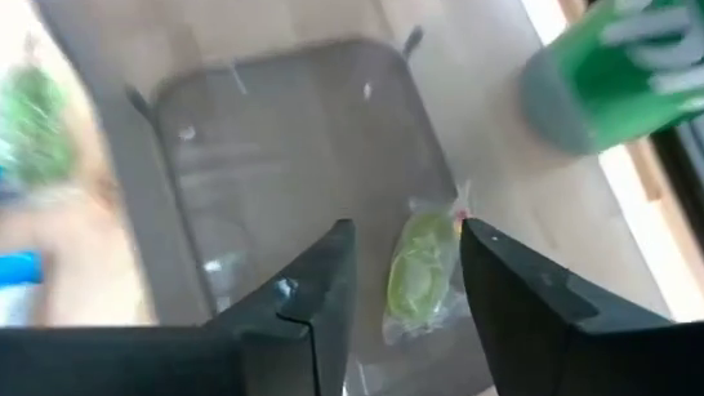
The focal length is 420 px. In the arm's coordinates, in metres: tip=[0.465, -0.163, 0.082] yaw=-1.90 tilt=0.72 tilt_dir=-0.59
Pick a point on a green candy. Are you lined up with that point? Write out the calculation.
Green candy: at (419, 272)
Going straight down, the gripper lands at: (361, 269)
Offset right in the picture ≈ 0.022 m
Offset up in the picture ≈ -0.002 m
Picture right, in the arm's axes = (cos(yaw), sin(yaw)) = (cos(-1.90), sin(-1.90)) = (-0.323, -0.946)
Picture up, in the arm's axes = (-sin(yaw), cos(yaw)) = (0.946, -0.323)
Move = offset right × picture right + offset up × picture up = 0.022 × (-0.323, -0.946) + (-0.002) × (0.946, -0.323) = (-0.009, -0.020) m
Goal = tip + move = (0.465, -0.163) + (-0.009, -0.020) = (0.456, -0.183) m
Length of the move = √((-0.009)² + (-0.020)²) = 0.022 m
Lined up (within 0.02 m)? 0.022 ≥ 0.02, so no
